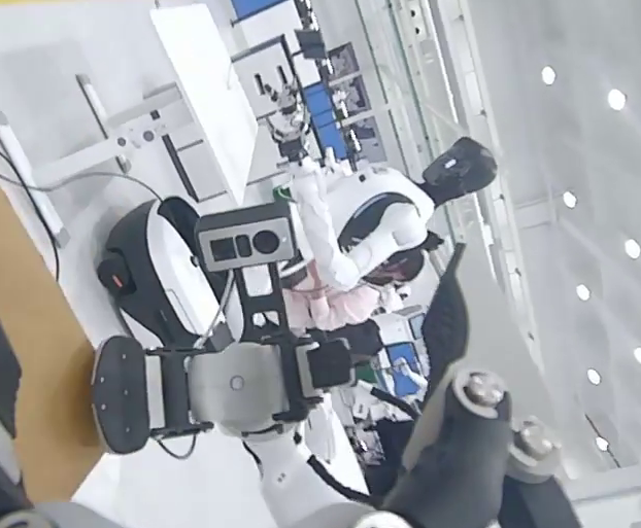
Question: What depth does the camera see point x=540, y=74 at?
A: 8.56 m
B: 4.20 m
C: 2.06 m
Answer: A

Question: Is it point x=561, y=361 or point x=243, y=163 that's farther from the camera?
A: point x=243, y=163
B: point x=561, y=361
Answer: B

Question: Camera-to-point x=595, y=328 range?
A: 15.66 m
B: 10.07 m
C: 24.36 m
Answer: B

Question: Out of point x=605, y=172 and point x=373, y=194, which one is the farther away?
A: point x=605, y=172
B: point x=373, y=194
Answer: A

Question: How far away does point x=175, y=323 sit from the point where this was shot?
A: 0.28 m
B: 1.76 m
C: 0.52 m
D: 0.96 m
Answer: B

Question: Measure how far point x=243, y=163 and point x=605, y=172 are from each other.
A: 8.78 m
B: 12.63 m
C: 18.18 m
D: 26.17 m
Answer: A

